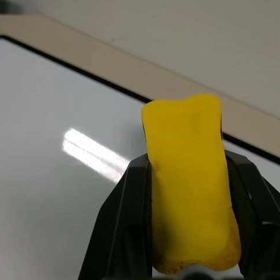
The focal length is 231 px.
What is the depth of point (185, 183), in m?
0.083
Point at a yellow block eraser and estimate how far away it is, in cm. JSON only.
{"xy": [189, 180], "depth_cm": 8.4}
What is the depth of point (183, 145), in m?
0.092
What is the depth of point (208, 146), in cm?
9.1
